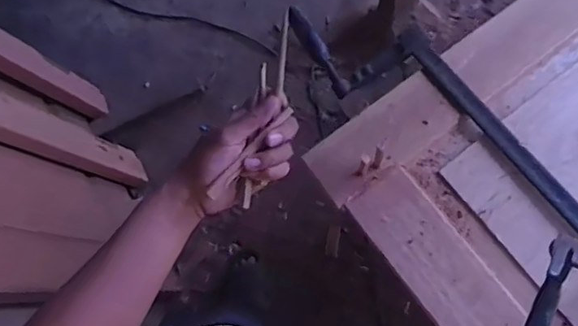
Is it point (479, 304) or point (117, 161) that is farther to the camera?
point (117, 161)

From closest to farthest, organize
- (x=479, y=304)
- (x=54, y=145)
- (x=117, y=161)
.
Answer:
(x=479, y=304) < (x=54, y=145) < (x=117, y=161)

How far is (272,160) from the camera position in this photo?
1.769ft

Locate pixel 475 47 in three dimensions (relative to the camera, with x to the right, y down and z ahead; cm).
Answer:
(29.2, -18.0, 77.4)

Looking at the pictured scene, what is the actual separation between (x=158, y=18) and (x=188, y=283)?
1040mm

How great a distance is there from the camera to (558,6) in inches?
30.59

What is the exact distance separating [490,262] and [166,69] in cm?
145.9

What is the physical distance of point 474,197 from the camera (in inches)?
28.01

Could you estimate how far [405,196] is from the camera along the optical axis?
703 mm

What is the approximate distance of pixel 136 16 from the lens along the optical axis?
202.1cm

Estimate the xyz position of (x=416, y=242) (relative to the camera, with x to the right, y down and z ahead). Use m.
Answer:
(0.173, 0.107, 0.689)

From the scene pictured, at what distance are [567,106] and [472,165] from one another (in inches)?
6.71

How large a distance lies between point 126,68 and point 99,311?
1621mm

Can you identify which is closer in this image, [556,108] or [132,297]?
[132,297]

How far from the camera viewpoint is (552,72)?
0.748m

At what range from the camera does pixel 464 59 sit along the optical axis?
0.773 meters

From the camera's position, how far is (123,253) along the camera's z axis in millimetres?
523

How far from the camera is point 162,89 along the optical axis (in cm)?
184.7

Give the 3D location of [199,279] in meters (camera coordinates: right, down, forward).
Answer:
(-0.260, 0.341, 1.559)

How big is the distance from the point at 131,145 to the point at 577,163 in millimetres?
1448

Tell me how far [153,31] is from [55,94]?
49.6cm

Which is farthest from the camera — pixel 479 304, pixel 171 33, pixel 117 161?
pixel 171 33

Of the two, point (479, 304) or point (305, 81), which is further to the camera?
point (305, 81)
